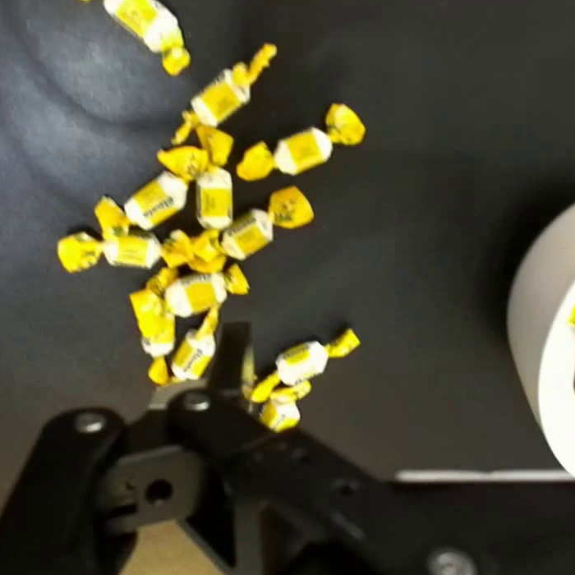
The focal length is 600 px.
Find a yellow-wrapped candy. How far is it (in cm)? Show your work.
Position in the image: (224, 96)
Edge pixels: (173, 143), (276, 49)
Span in the image = sqrt((276 - 173)^2 + (143 - 49)^2) = 139 px
True span ≈ 5.9 cm
Distance = focal length * true span / span in the image = 600 * 5.9 / 139 = 25.5 cm
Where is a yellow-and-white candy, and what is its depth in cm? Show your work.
Position in the image: (155, 203)
Edge pixels: (130, 220), (185, 181)
Span in the image = sqrt((185 - 130)^2 + (220 - 181)^2) = 67 px
True span ≈ 3.0 cm
Distance = focal length * true span / span in the image = 600 * 3.0 / 67 = 26.9 cm
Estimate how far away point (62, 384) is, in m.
0.292
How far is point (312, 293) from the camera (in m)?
0.303
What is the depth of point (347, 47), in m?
0.262
